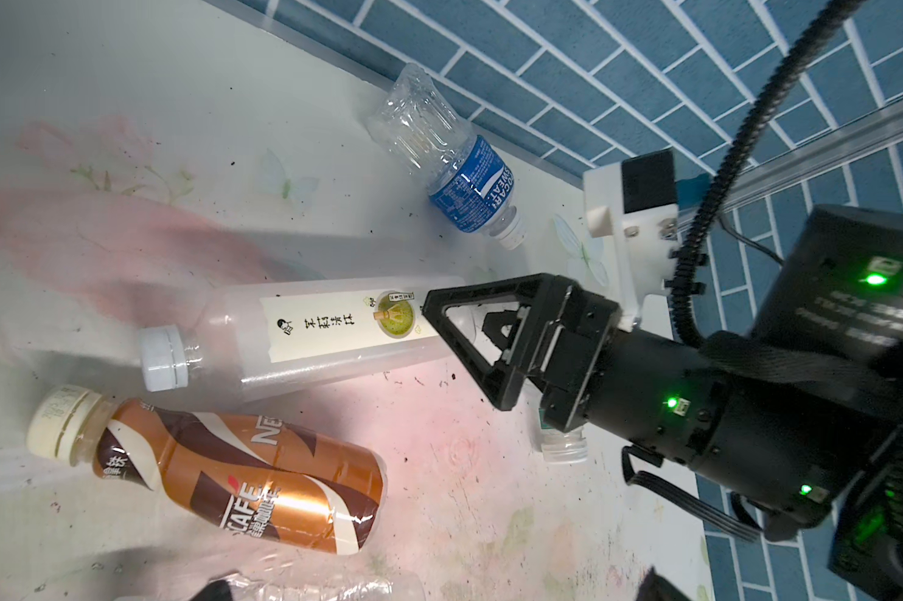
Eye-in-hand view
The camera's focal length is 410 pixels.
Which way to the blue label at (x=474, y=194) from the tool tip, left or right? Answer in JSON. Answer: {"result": "right"}
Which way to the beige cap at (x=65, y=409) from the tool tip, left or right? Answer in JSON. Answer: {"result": "left"}
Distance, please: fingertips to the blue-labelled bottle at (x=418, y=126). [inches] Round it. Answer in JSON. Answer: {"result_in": 12}
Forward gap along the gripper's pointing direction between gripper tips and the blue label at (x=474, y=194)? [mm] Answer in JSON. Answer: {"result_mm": 301}
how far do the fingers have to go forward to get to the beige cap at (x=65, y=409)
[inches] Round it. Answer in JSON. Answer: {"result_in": 4}
